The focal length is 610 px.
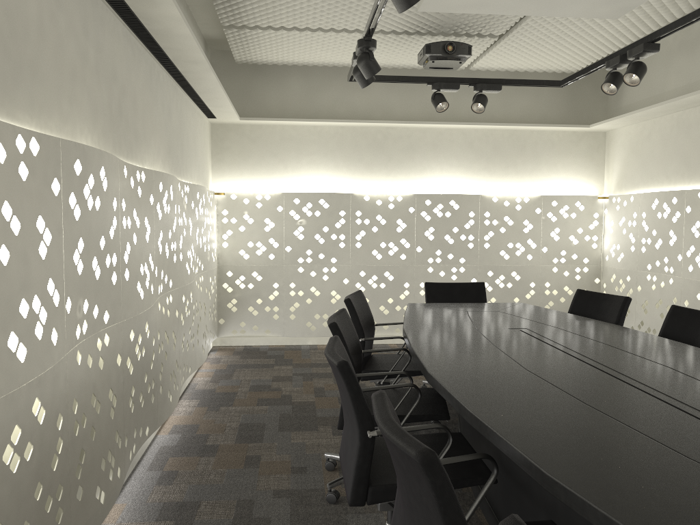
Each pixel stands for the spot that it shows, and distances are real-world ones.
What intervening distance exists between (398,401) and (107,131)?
1.65m

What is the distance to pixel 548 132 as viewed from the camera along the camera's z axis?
5724mm

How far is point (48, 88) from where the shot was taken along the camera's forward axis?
6.11 feet

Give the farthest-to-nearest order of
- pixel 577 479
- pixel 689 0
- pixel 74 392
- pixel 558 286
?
pixel 558 286, pixel 689 0, pixel 74 392, pixel 577 479

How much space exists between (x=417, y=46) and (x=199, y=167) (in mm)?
1935

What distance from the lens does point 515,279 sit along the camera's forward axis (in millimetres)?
5639

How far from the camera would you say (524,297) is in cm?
567

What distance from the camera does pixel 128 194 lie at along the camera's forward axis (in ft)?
8.43

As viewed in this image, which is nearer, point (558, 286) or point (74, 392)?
point (74, 392)

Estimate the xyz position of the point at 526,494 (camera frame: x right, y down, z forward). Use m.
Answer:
(0.57, 0.76, 1.97)

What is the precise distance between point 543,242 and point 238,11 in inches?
134

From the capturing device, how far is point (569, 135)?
226 inches

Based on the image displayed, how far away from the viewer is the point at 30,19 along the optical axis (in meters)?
1.73

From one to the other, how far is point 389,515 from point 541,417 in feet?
2.38

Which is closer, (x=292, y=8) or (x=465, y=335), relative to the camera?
(x=465, y=335)

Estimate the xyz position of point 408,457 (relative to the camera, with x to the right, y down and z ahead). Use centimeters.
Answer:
(11, 37, 115)

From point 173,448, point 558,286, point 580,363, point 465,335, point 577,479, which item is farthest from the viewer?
point 558,286

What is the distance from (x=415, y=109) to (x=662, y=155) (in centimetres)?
211

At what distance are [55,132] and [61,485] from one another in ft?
3.56

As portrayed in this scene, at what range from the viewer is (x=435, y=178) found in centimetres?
566

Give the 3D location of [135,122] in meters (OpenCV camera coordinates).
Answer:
(-1.02, -0.66, 2.88)

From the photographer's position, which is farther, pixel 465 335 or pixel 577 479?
pixel 465 335

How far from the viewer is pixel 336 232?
18.0ft
